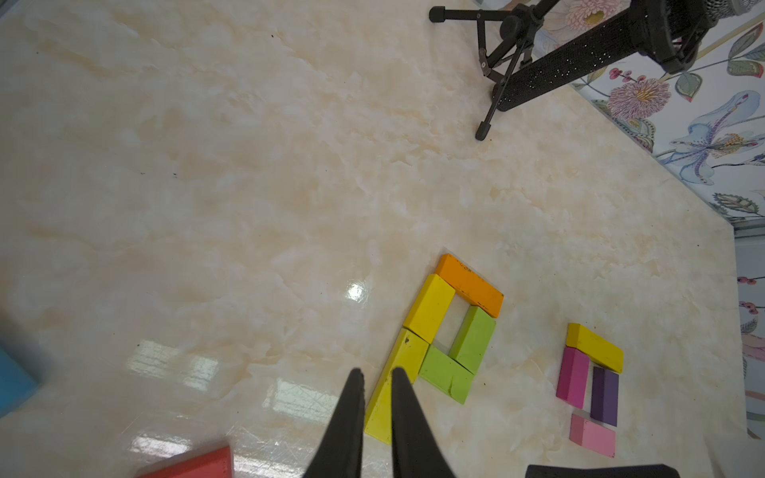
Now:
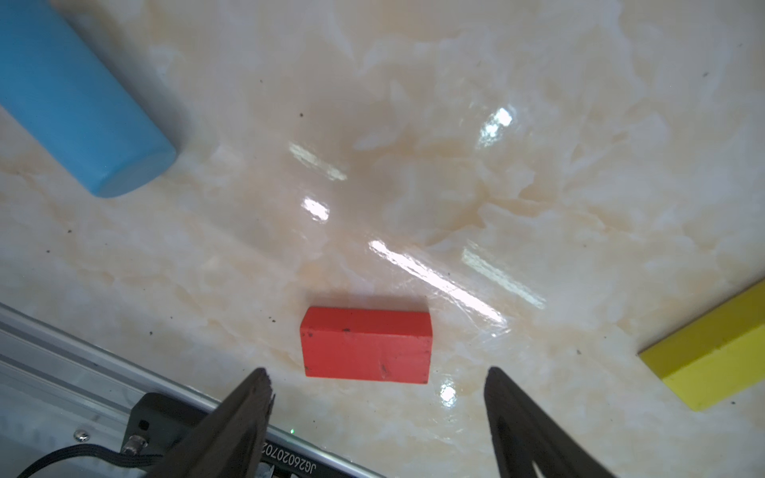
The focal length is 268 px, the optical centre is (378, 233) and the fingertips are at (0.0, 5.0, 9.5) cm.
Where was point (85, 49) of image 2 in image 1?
out of view
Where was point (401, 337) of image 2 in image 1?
[205, 467]
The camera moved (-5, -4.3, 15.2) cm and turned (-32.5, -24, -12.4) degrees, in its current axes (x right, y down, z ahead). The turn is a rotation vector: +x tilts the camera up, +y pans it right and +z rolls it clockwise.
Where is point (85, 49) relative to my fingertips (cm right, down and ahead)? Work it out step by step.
In image 1: out of view, so can't triangulate
Estimated depth ≈ 8.9 cm
Right of the camera ≈ -9.7 cm
Down from the camera ≈ -5.7 cm
From the fingertips = (right, down, depth) − fingertips = (-9.7, -5.7, 8.9) − (0.0, 5.0, 9.5) = (-9.7, -10.7, -0.6) cm
Would closing now pinch that exact spot? no
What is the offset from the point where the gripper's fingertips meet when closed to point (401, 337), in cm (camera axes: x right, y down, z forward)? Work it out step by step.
In image 1: (205, 467)
Lens distortion: small, but non-square pixels can throw off triangulation
Estimated depth ≈ 12.0 cm
Right of the camera ≈ 1.0 cm
Down from the camera ≈ 4.4 cm
From the fingertips = (right, down, depth) − fingertips = (1.0, 4.4, 12.0) − (0.0, 5.0, 9.5) = (1.0, -0.6, 2.5) cm
Would closing now pinch that exact spot? no
